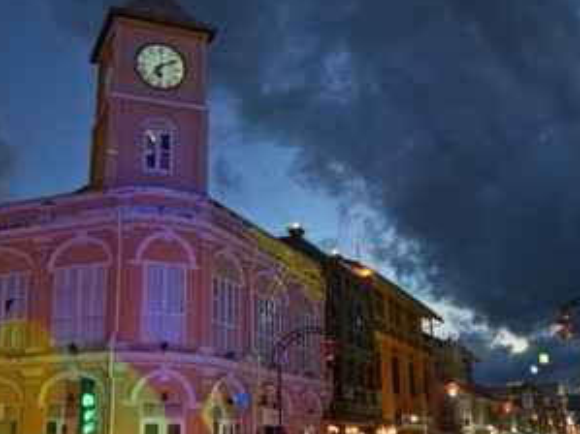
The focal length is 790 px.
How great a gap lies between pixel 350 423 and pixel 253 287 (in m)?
15.8

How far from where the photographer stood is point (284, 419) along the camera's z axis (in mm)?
34109

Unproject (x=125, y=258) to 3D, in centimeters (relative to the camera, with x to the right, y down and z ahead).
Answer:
(-570, 144, 2689)

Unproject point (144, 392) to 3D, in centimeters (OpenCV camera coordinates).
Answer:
(-488, 587, 2603)

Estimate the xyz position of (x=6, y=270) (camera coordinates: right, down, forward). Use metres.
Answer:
(-10.67, 2.01, 29.15)

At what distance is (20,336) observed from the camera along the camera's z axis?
92.5 ft

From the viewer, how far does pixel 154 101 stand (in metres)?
31.2

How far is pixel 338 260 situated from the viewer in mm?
46561

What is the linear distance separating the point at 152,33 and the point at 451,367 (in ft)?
189

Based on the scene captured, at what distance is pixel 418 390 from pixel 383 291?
1072 cm

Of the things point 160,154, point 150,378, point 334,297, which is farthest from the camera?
point 334,297

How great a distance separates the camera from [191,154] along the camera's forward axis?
3140cm

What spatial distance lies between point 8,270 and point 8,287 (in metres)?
0.67

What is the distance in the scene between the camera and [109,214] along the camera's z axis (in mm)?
27251

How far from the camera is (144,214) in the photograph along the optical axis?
27.1m

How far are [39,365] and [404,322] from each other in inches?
1453

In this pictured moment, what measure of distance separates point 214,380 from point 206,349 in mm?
1260

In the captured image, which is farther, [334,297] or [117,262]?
[334,297]

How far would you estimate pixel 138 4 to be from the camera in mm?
32589

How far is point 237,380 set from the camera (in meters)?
29.6

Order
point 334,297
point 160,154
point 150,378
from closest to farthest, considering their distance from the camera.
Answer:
point 150,378 → point 160,154 → point 334,297

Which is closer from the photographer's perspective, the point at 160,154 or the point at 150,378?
the point at 150,378
